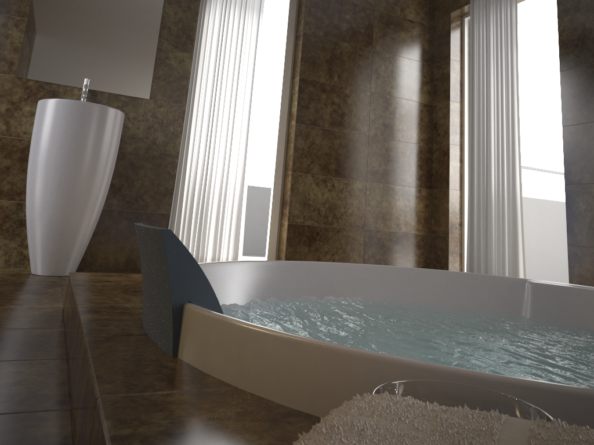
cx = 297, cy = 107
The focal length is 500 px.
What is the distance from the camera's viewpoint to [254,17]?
3663 millimetres

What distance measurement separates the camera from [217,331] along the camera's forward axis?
772 millimetres

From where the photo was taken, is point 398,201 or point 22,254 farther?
point 398,201

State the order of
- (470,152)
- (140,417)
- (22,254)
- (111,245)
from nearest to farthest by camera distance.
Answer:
(140,417) → (22,254) → (111,245) → (470,152)

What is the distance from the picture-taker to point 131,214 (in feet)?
10.1

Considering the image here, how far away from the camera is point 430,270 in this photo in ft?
7.17

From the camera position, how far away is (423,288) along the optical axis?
2123 mm

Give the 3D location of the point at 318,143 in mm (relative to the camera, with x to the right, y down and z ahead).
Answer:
(157, 268, 3719)

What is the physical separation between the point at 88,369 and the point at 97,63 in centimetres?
263

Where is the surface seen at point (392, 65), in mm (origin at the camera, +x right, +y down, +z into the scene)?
(788, -344, 4142)

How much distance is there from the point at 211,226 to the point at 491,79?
224cm

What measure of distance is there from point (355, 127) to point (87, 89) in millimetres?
1941

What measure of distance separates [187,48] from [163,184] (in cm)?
93

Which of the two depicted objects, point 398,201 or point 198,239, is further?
point 398,201

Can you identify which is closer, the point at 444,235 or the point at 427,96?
the point at 444,235

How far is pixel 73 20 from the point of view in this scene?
3.12m

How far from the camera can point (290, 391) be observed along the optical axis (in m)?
0.66

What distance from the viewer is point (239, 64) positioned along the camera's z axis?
3517 mm

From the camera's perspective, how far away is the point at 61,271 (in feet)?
8.46

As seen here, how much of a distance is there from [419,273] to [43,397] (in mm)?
1601

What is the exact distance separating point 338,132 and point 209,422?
325cm

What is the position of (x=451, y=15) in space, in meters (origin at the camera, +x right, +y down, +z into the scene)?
(1.31, -0.78, 4.25)

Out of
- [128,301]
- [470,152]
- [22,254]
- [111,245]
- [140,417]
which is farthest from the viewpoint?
[470,152]
